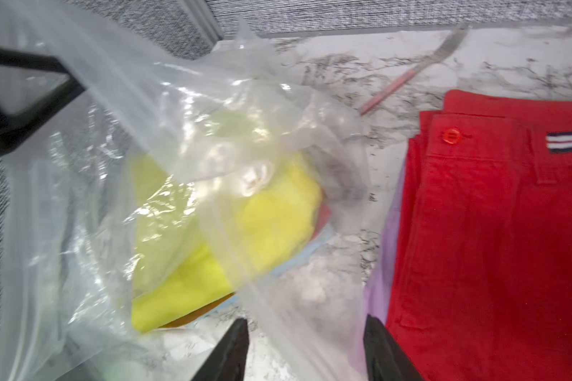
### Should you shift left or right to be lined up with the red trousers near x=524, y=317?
right

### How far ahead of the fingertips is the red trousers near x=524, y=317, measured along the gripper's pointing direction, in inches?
2.6 inches

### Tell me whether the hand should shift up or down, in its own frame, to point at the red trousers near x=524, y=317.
down

